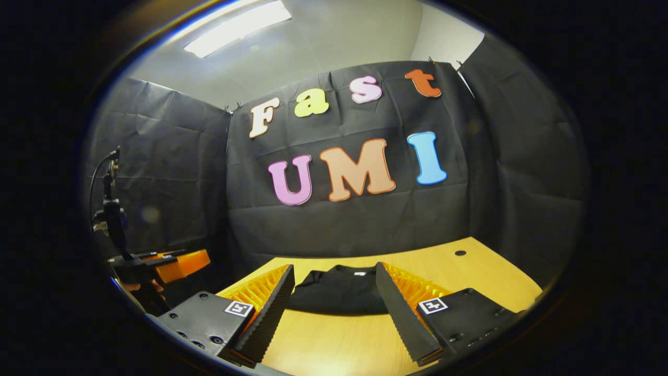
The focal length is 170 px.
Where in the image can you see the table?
[344, 344]

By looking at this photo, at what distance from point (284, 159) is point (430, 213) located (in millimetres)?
879

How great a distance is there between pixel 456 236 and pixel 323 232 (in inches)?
29.23

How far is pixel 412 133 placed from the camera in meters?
0.770

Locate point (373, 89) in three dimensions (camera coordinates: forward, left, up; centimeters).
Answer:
(78.6, -25.5, 77.7)

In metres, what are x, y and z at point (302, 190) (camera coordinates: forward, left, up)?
(0.942, 0.154, 0.086)

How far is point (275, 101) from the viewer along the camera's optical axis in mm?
958

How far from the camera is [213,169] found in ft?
3.452

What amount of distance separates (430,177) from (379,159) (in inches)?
11.35

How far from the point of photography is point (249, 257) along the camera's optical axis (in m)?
1.093

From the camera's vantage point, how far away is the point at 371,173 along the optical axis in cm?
84.3

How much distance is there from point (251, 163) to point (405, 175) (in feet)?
3.100

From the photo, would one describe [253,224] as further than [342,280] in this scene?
Yes

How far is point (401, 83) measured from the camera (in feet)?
2.423

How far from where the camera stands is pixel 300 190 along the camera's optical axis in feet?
3.104

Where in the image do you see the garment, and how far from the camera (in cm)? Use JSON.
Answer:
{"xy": [336, 292], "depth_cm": 49.6}

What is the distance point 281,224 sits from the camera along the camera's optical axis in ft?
3.250

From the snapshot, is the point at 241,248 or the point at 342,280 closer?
the point at 342,280

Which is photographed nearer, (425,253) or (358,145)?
(425,253)
